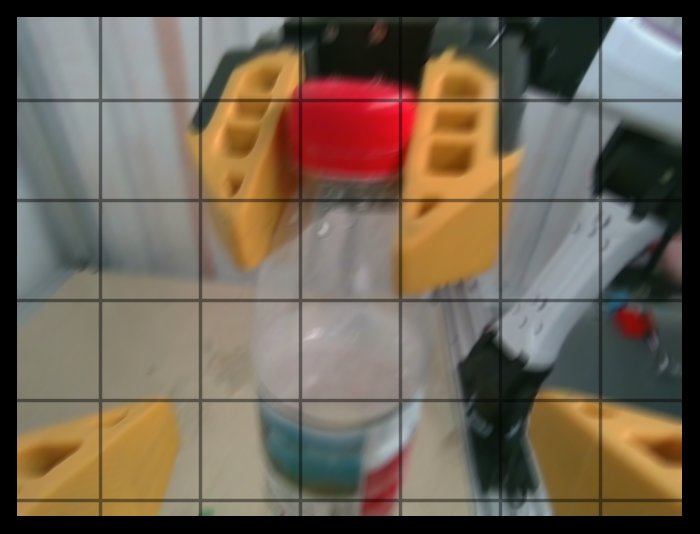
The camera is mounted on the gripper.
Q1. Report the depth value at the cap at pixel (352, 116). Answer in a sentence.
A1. The z-distance from the camera to the cap at pixel (352, 116) is 93 mm.

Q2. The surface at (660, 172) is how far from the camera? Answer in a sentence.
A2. Seen from the camera, the surface at (660, 172) lies at a depth of 359 mm.

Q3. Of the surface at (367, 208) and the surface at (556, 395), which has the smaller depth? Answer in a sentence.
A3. Between the surface at (367, 208) and the surface at (556, 395), the one that comes first in depth is the surface at (556, 395).

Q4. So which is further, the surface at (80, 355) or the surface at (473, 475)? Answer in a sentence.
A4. Comparing how far the surface at (80, 355) and the surface at (473, 475) are from the camera, the farther is the surface at (80, 355).

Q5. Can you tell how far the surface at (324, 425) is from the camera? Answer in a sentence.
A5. The surface at (324, 425) has a depth from the camera of 118 mm.

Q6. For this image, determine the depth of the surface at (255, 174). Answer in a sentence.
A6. The camera is separated from the surface at (255, 174) by 100 mm.

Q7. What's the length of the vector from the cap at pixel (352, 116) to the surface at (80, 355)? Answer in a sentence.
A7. The distance separating the cap at pixel (352, 116) and the surface at (80, 355) is roughly 684 mm.

